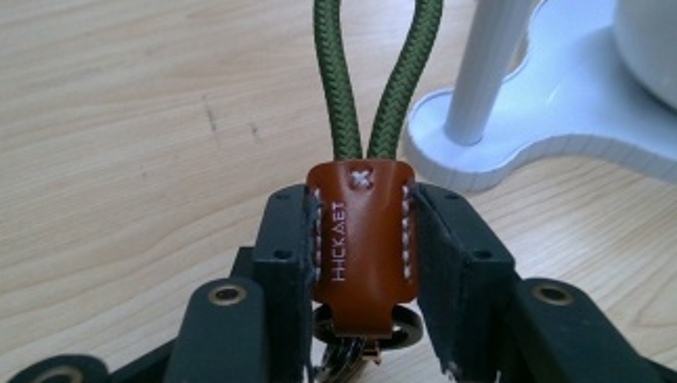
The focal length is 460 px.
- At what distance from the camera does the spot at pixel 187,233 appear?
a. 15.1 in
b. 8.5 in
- b
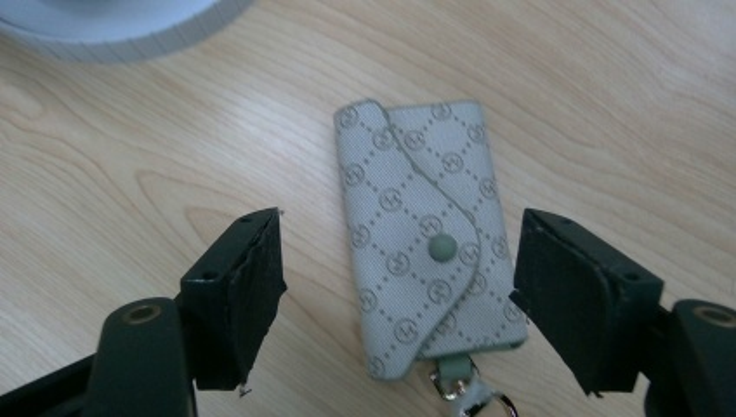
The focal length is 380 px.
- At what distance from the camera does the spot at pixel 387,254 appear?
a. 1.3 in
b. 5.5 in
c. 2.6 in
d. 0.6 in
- b
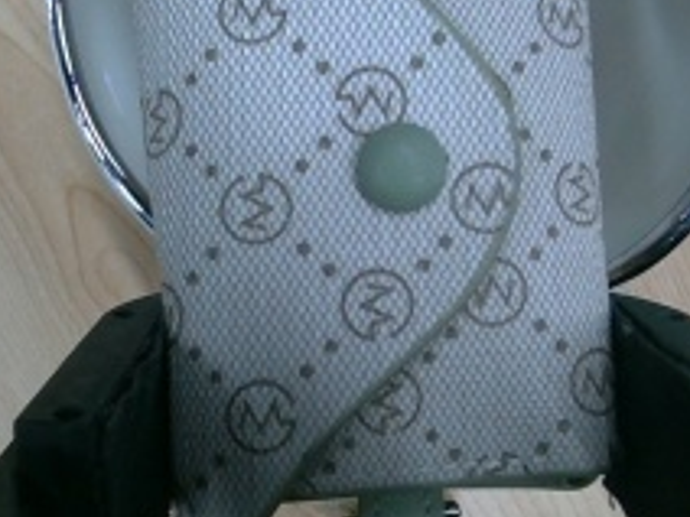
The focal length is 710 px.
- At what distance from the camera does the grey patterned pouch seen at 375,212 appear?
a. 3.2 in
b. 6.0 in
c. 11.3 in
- a
